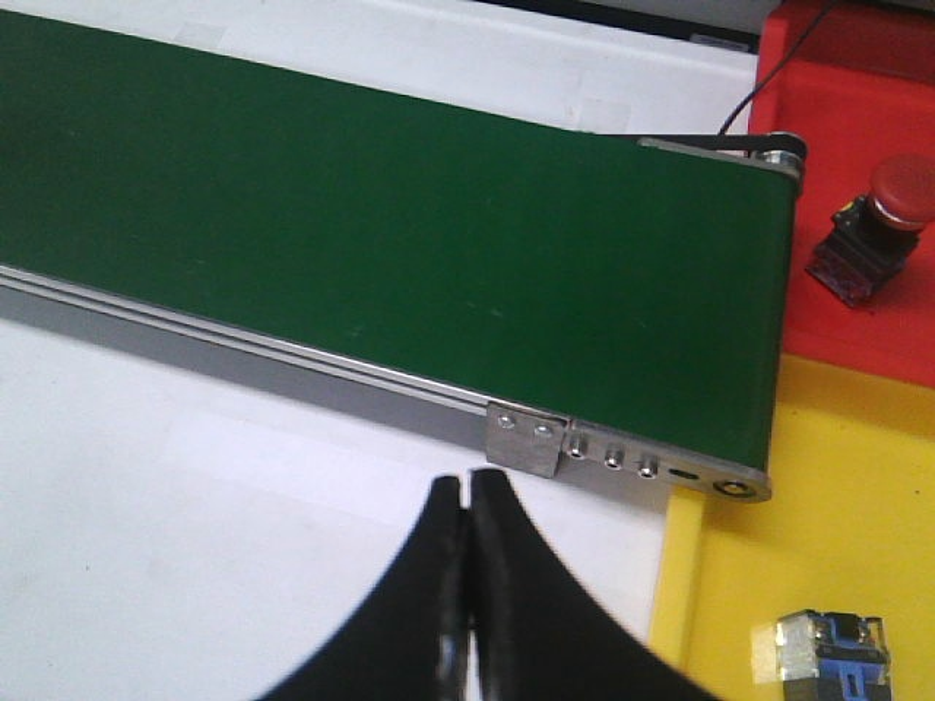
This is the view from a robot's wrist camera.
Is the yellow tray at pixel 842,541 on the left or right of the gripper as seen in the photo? right
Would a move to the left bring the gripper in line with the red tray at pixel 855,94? No
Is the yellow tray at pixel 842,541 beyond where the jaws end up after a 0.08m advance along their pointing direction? Yes
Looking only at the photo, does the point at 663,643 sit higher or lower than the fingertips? Lower
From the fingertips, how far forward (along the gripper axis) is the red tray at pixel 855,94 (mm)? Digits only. 370
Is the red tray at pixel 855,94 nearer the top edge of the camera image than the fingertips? Yes
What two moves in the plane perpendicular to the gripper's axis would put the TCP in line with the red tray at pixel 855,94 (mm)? 242 right, then 54 up
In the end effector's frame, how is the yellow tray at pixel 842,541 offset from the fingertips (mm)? 168 right, then 130 down, then 170 forward
